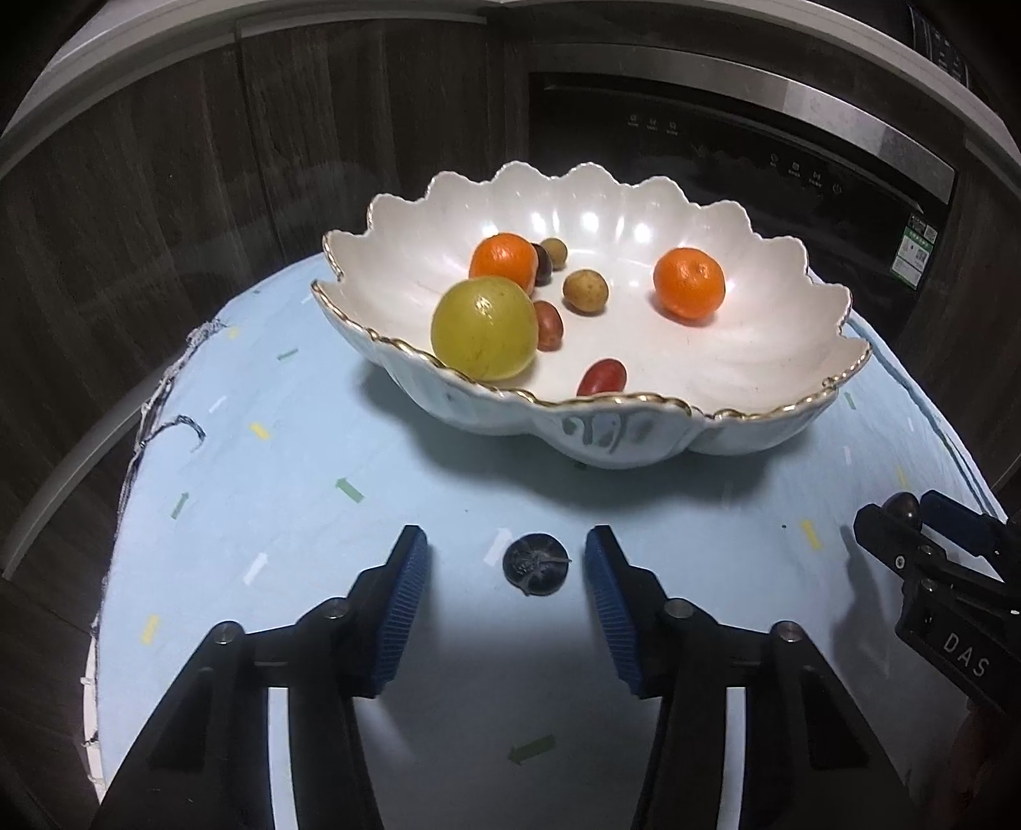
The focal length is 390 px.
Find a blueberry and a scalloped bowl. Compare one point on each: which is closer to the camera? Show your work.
Blueberry: pixel (535, 565), depth ≈ 12.2 cm
Scalloped bowl: pixel (792, 409), depth ≈ 8.9 cm
Comparison: 8.9 < 12.2
Closer: scalloped bowl
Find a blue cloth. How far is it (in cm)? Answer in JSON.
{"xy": [268, 486], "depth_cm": 15.1}
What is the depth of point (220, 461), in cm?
15.7
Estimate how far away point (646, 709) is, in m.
0.096
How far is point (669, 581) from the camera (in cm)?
12.5
